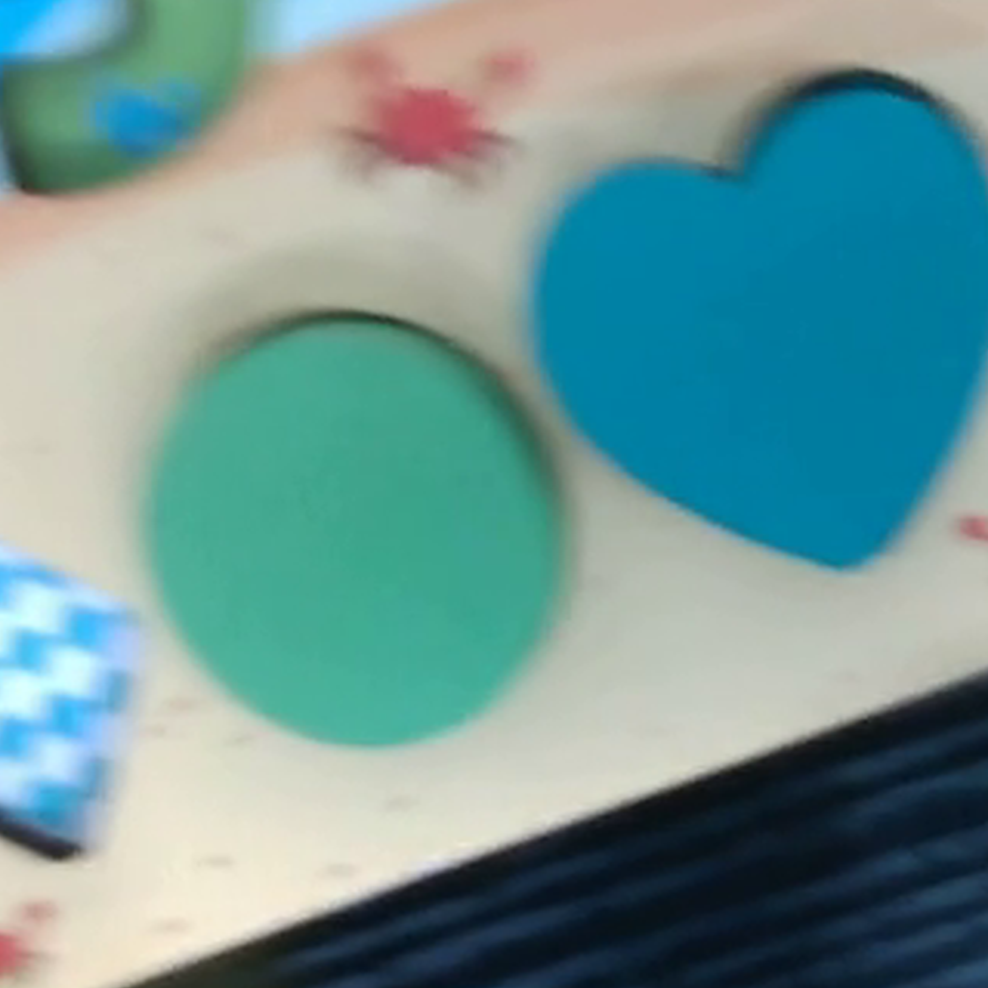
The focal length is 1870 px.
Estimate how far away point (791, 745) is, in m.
0.163
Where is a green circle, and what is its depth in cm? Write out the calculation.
Location: (350, 532)
Endpoints: (355, 319), (355, 742)
Span in the image = 742 - 319 = 423 px
Actual span ≈ 3.4 cm
Depth = focal length * actual span / span in the image = 1870 * 3.4 / 423 = 15.0 cm
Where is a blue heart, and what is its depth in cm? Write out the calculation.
Location: (779, 310)
Endpoints: (672, 498), (882, 78)
Span in the image = sqrt((882 - 672)^2 + (498 - 78)^2) = 470 px
Actual span ≈ 3.4 cm
Depth = focal length * actual span / span in the image = 1870 * 3.4 / 470 = 13.5 cm
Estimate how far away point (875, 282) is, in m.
0.137
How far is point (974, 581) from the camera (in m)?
0.150
